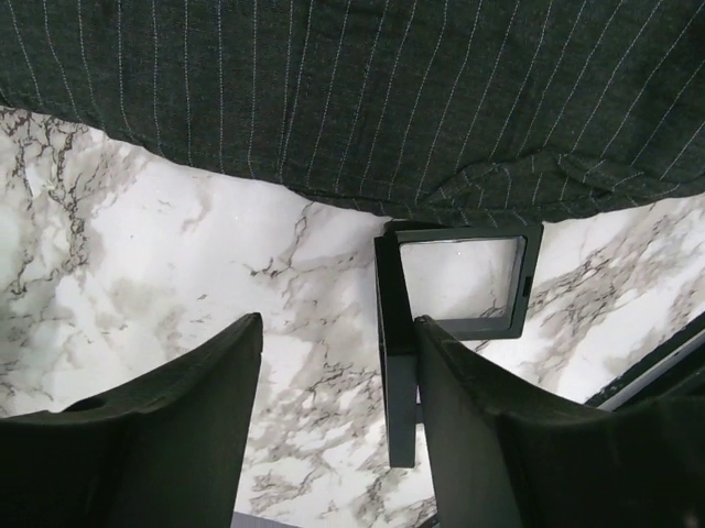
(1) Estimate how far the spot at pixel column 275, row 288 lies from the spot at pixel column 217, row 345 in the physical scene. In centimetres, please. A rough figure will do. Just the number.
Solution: 11
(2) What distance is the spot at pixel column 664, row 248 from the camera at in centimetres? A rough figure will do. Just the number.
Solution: 20
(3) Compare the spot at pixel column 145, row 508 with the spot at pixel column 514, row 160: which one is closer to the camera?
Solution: spot at pixel column 145, row 508
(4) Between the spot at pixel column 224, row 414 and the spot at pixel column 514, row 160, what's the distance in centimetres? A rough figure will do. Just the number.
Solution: 14
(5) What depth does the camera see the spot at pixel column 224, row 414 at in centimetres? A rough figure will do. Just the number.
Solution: 11
